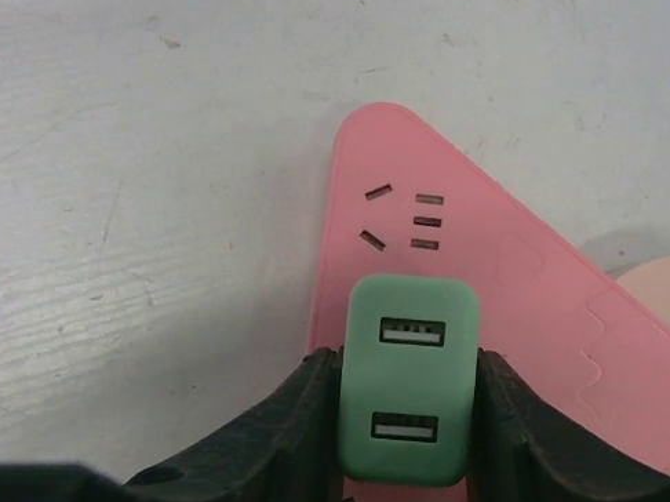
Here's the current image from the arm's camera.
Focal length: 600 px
In the camera image, the green plug is absent from which side of the pink socket strip: right or left?
right
To shift a digital zoom from framing the pink socket strip to framing the green plug, which horizontal direction must the view pan in the image, right or left?
left
